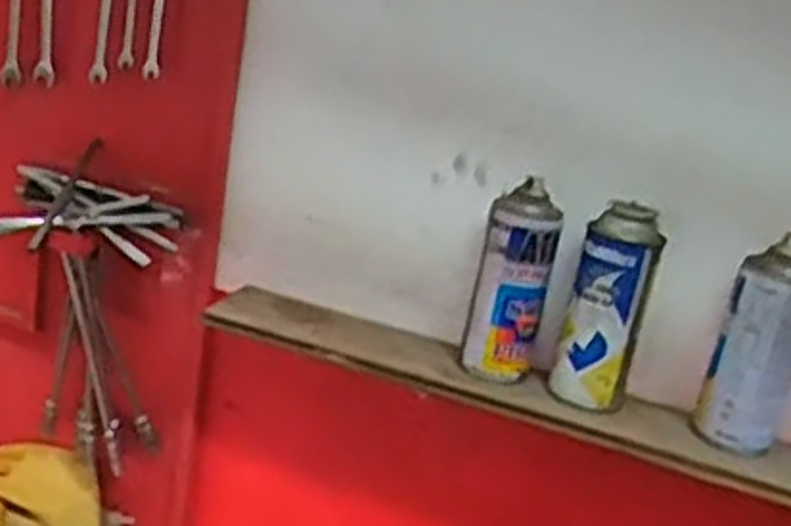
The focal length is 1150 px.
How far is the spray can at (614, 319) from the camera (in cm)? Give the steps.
Opposite edges: (636, 201), (578, 408)
Actual span ≈ 18.6 cm
Span in the image = √((636 - 578)² + (408 - 201)²) = 215 px
Distance from the camera = focal length × actual span / span in the image = 1150 × 18.6 / 215 = 99.5 cm
